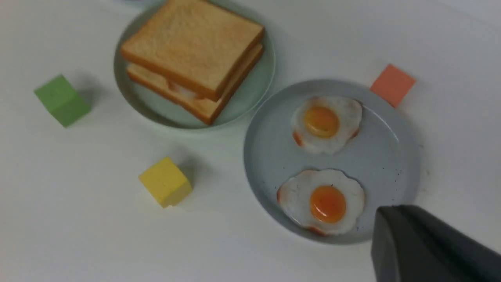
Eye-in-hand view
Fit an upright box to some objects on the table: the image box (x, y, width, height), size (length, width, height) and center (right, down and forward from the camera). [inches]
- yellow cube: [139, 157, 53, 51], [1.5, 1.4, 1.4], [-3.3, 1.8, 14.2] in
- green cube: [34, 75, 56, 52], [1.6, 1.4, 1.4], [-8.0, -1.6, 15.7] in
- gray plate: [243, 80, 177, 164], [7.2, 7.0, 0.6], [3.4, 0.6, 15.2] in

